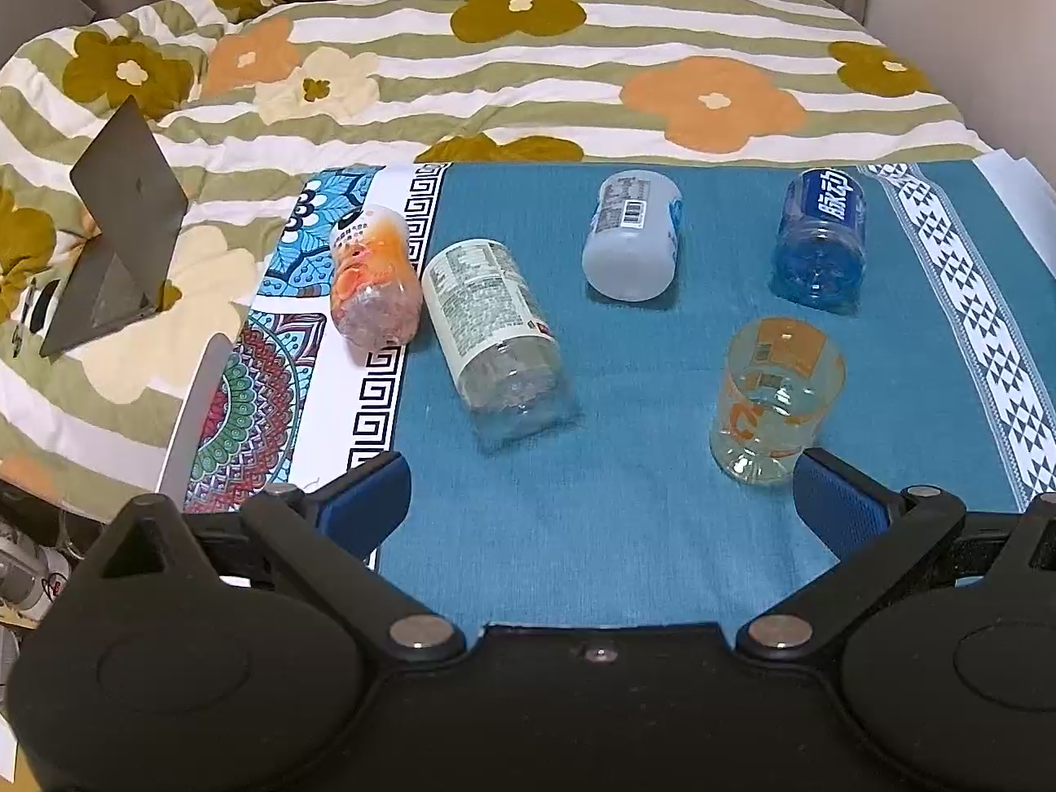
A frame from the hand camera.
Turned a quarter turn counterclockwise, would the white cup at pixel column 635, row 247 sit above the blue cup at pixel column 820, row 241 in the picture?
no
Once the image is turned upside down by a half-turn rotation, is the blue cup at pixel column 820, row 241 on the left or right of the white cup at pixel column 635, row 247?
left
